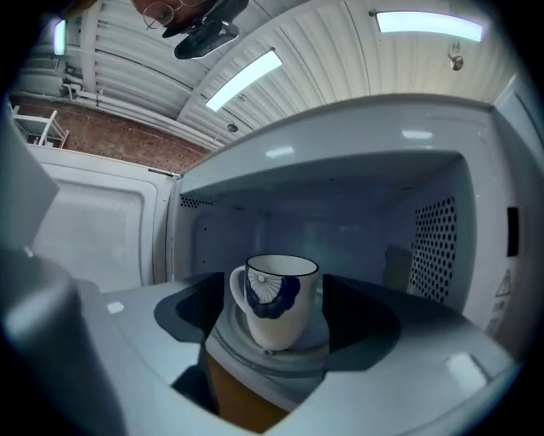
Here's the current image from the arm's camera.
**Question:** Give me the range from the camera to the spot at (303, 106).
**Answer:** Approximately 1.72 m.

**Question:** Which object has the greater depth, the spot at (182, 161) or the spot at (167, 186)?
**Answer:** The spot at (182, 161).

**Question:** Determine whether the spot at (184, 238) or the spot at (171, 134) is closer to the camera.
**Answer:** The spot at (184, 238).

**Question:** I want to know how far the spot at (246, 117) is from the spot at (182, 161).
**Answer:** Approximately 1.53 m.

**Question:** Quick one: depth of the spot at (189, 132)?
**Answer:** Approximately 1.88 m.

